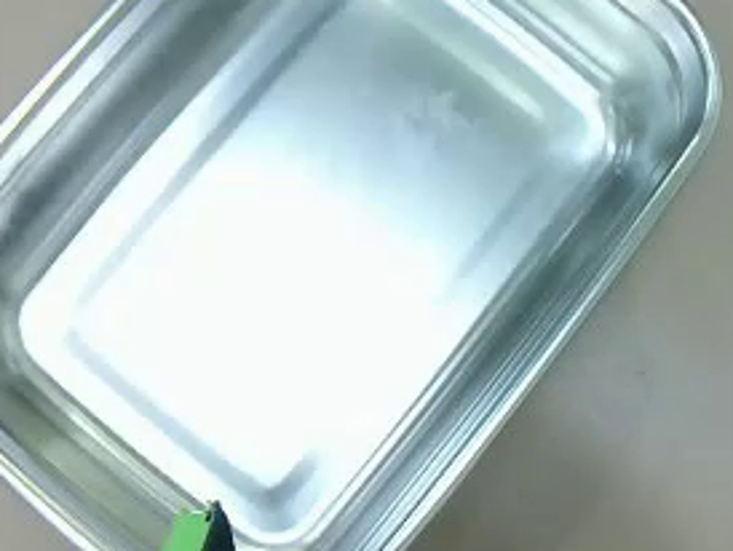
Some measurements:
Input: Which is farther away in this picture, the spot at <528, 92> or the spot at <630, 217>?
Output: the spot at <528, 92>
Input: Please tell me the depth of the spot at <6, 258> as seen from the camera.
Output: ~24.5 centimetres
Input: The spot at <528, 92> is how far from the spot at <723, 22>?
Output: ~6.9 centimetres
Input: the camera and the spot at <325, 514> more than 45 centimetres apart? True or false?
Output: false
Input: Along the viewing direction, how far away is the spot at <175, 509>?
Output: ~25.2 centimetres
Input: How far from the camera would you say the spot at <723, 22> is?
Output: ~27.7 centimetres
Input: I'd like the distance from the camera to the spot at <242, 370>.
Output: ~25.6 centimetres
